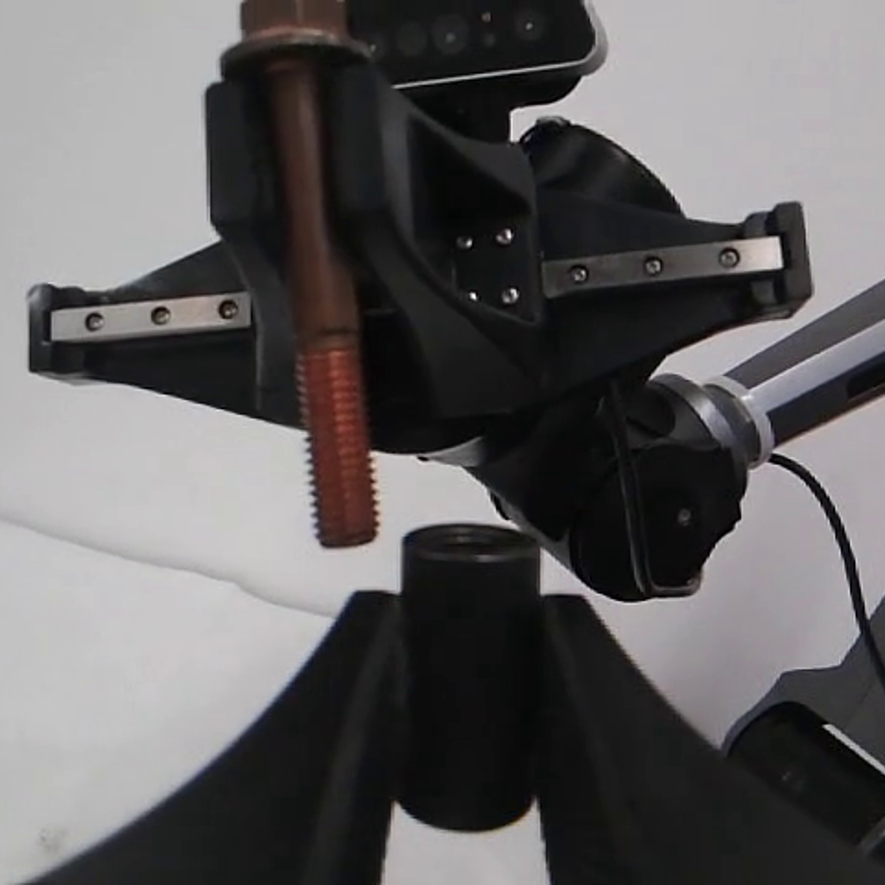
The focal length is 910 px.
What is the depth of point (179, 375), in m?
0.201
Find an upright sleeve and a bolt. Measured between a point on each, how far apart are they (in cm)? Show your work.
Upright sleeve: pixel (465, 708), depth ~ 10.4 cm
Bolt: pixel (332, 424), depth ~ 12.2 cm
Difference in the image plane ~ 3.6 cm
Depth difference = 12.2 - 10.4 = 1.8 cm
Total distance = sqrt(difference in the image plane**2 + depth difference**2) = sqrt(3.6**2 + 1.8**2) = 4.0 cm
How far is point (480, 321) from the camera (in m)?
0.159
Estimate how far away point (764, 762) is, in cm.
45.1
